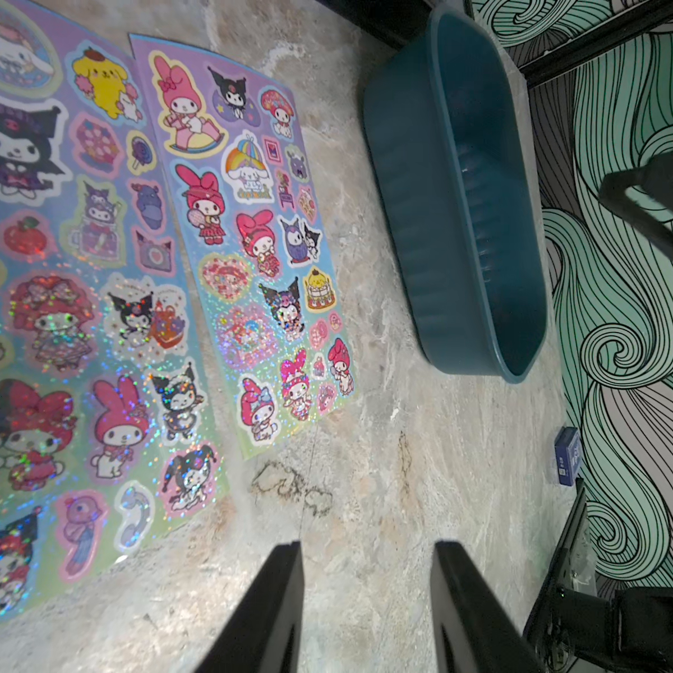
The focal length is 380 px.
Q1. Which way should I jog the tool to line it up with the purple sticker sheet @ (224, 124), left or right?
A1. left

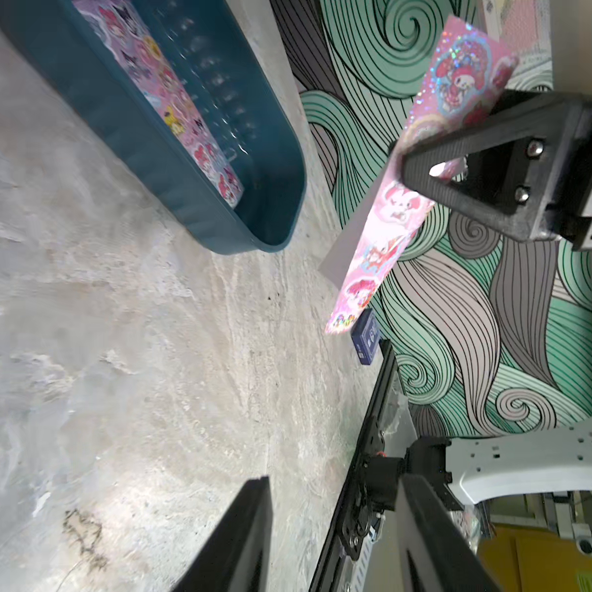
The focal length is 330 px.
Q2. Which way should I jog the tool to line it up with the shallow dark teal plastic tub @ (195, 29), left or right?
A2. left

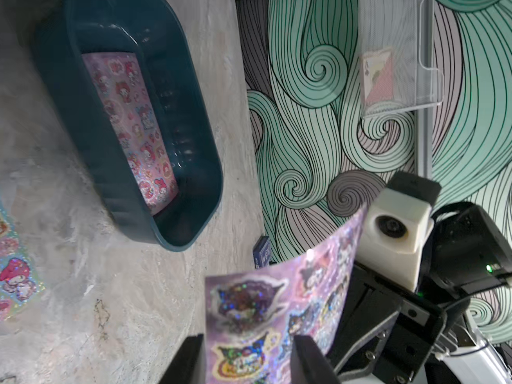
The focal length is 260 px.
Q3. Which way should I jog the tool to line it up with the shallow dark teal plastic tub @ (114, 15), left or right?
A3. left

